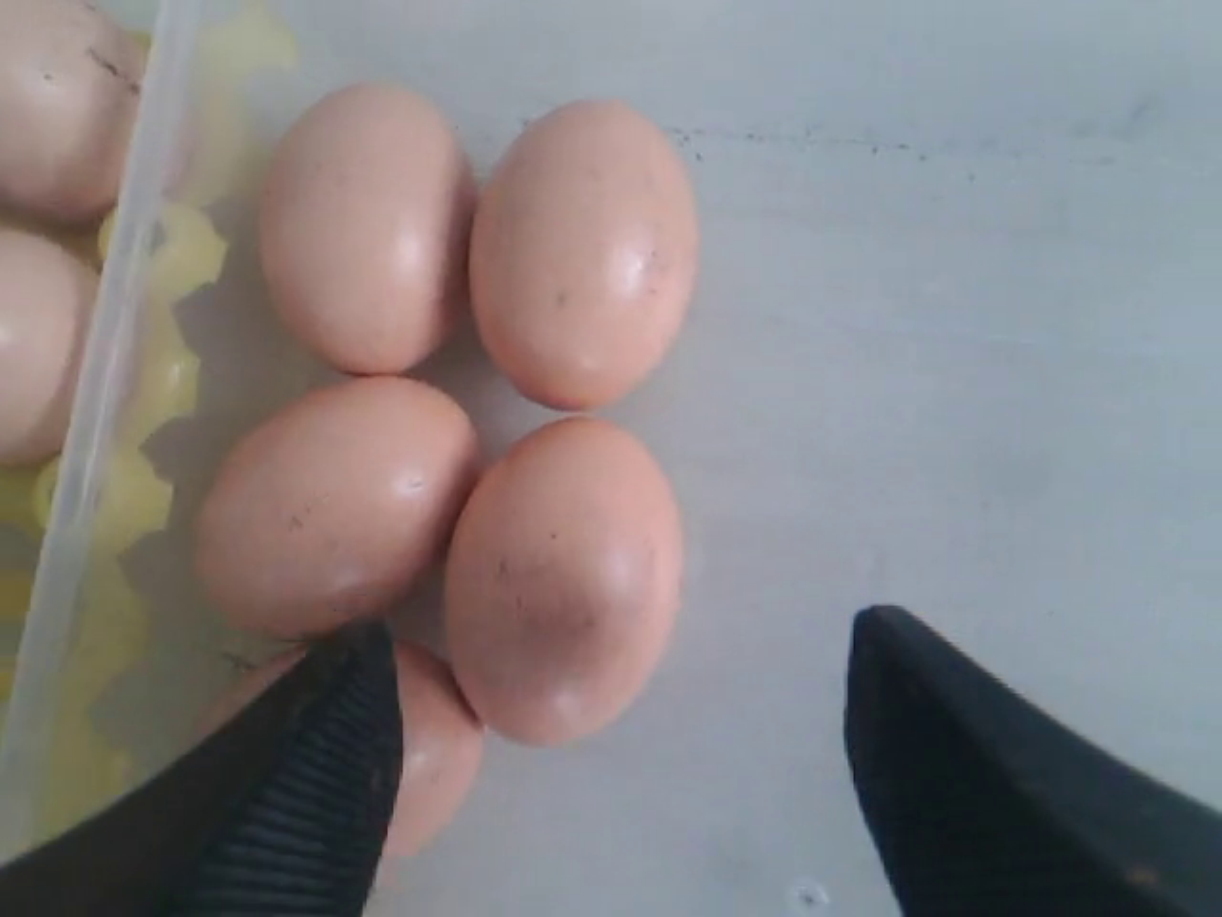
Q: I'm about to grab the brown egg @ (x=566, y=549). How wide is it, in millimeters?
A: 40 millimeters.
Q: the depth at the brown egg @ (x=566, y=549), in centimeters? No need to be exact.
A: 16 centimeters.
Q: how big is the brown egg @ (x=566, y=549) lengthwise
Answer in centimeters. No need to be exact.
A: 6 centimeters.
